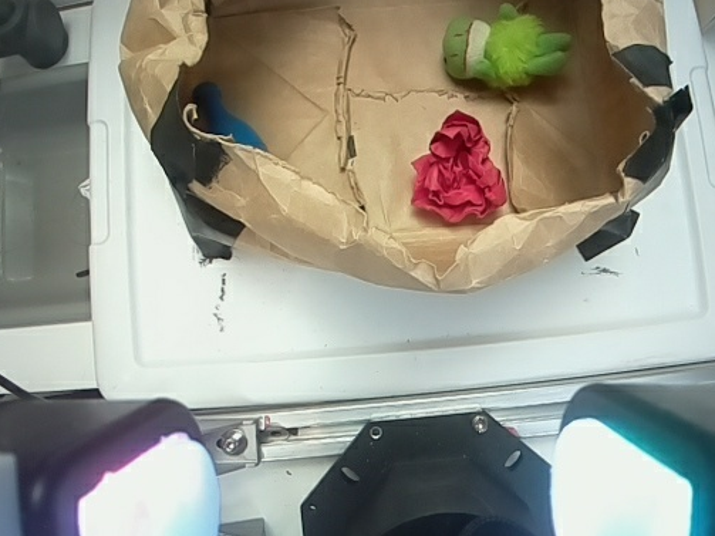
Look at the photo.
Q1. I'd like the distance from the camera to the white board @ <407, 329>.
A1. 11.1 in

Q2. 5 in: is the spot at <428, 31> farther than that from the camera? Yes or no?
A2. yes

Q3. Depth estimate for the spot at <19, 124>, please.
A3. 12.6 in

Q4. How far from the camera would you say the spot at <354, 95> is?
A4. 11.7 in

